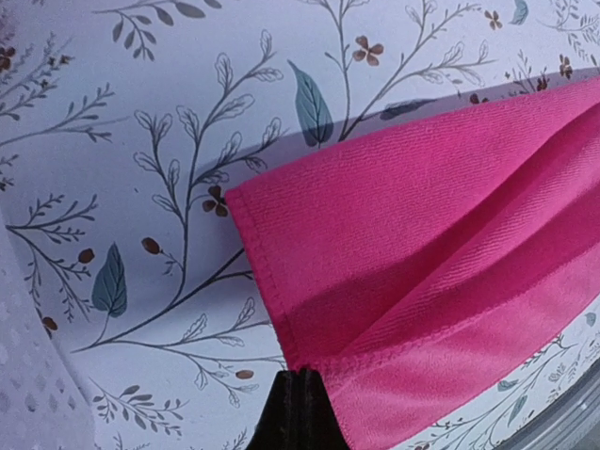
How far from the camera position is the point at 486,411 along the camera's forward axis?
177 millimetres

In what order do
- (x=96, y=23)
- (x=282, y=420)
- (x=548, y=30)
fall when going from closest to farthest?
(x=282, y=420), (x=96, y=23), (x=548, y=30)

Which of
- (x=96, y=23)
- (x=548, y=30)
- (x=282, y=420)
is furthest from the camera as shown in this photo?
(x=548, y=30)

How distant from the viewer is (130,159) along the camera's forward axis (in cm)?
11.1

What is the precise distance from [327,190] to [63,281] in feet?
0.396

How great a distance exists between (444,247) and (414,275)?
0.019m

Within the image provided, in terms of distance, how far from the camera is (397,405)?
151mm

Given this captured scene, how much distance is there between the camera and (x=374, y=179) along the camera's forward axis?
4.89 inches

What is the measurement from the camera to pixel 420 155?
126 millimetres

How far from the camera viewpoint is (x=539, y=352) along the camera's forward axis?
176 mm

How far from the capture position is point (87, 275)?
0.379ft

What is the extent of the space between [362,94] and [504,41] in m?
0.095

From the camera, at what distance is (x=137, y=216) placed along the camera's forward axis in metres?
0.116

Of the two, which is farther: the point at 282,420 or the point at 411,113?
the point at 411,113

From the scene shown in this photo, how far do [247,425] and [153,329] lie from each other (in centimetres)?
7.1

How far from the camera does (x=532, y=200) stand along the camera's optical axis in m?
0.136

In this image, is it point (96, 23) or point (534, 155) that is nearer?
point (96, 23)

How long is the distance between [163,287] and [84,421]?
0.268 feet

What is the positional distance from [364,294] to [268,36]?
11.2cm

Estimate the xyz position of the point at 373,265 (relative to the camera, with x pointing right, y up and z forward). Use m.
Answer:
(0.030, -0.017, 0.130)

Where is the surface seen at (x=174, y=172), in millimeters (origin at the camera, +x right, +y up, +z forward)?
(-48, 20, 115)

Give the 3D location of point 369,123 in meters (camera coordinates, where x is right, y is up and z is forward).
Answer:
(0.028, 0.041, 0.125)
